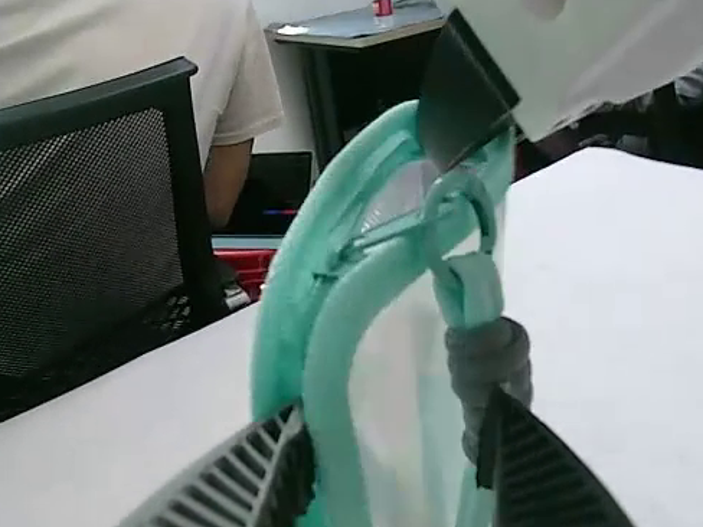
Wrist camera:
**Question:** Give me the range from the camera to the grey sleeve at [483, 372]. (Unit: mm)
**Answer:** 133 millimetres

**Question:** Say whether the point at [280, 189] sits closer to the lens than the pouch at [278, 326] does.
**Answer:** no

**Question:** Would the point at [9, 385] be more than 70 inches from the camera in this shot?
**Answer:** no

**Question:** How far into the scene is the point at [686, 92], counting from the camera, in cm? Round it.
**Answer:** 172 centimetres

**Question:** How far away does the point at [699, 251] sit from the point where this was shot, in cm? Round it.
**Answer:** 49 centimetres

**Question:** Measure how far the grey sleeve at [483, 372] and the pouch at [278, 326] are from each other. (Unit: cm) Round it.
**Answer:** 4 centimetres

